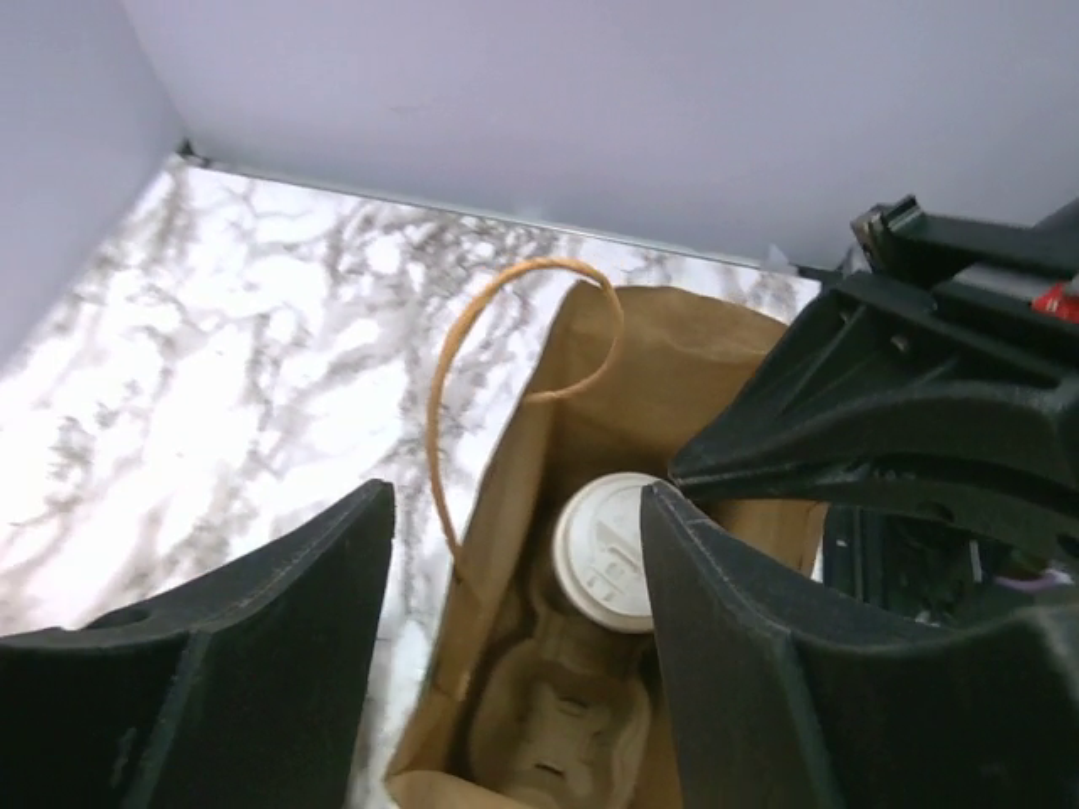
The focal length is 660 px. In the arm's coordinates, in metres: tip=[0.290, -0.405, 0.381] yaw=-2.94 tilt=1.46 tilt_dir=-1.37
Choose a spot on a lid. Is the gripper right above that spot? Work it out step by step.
Lid: at (597, 531)
Where the gripper would land: (522, 725)
Offset right in the picture ≈ 0.041 m
Offset up in the picture ≈ 0.081 m
Picture right, in the arm's axes = (cos(yaw), sin(yaw)) = (cos(-2.94), sin(-2.94)) = (-0.980, -0.200)
Picture up, in the arm's axes = (-sin(yaw), cos(yaw)) = (0.200, -0.980)
Move = offset right × picture right + offset up × picture up = 0.041 × (-0.980, -0.200) + 0.081 × (0.200, -0.980) = (-0.024, -0.088) m
Target = tip + move = (0.290, -0.405) + (-0.024, -0.088) = (0.266, -0.493) m
Distance to move = √((-0.024)² + (-0.088)²) = 0.091 m
Lined up (within 0.02 m)? 0.091 ≥ 0.02, so no
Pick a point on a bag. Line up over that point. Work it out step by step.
Bag: at (692, 346)
Where the gripper would land: (522, 725)
Offset right in the picture ≈ 0.079 m
Offset up in the picture ≈ 0.133 m
Picture right, in the arm's axes = (cos(yaw), sin(yaw)) = (cos(-2.94), sin(-2.94)) = (-0.980, -0.200)
Picture up, in the arm's axes = (-sin(yaw), cos(yaw)) = (0.200, -0.980)
Move = offset right × picture right + offset up × picture up = 0.079 × (-0.980, -0.200) + 0.133 × (0.200, -0.980) = (-0.051, -0.146) m
Target = tip + move = (0.290, -0.405) + (-0.051, -0.146) = (0.239, -0.551) m
Distance to move = √((-0.051)² + (-0.146)²) = 0.155 m
Lined up already (within 0.02 m)? 0.155 ≥ 0.02, so no
